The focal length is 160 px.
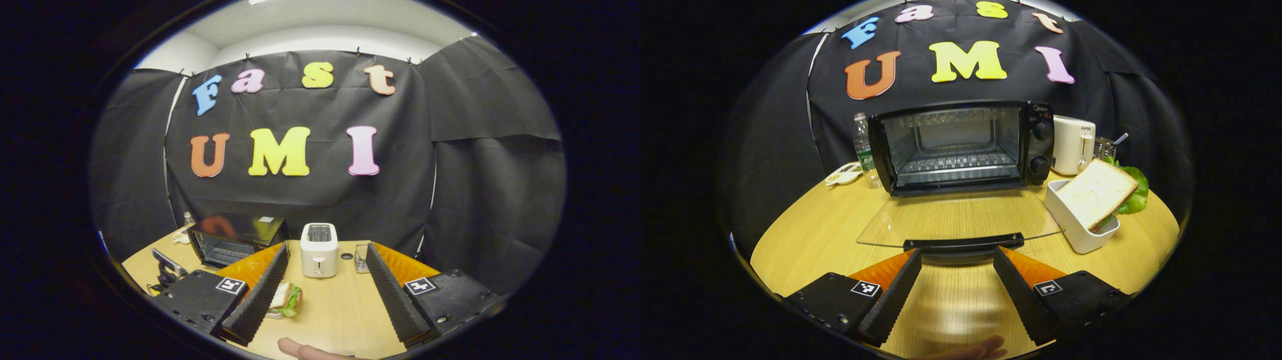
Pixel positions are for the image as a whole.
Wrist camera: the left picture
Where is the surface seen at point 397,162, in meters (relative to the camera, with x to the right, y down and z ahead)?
(0.427, -0.140, 0.848)

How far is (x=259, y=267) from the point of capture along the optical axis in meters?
0.097

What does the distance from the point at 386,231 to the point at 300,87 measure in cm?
112.4

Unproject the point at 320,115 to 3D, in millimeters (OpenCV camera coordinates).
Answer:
(-11, -436, 839)

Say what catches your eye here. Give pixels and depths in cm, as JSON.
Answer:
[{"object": "sandwich", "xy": [285, 298], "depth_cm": 27.2}]

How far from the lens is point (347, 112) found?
0.830 metres

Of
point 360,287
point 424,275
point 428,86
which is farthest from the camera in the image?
point 428,86

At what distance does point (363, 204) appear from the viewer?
875 mm

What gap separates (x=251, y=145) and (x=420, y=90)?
46.96 inches

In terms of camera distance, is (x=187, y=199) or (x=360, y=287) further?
(x=187, y=199)

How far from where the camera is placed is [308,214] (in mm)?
883

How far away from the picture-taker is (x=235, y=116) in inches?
32.03

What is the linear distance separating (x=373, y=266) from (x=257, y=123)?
96.6 centimetres

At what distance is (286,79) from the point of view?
0.810 meters

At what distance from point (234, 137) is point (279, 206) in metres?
0.537

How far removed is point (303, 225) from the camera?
0.888 m

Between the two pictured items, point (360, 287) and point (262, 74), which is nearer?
point (360, 287)

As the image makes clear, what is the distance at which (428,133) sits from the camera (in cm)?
82.0
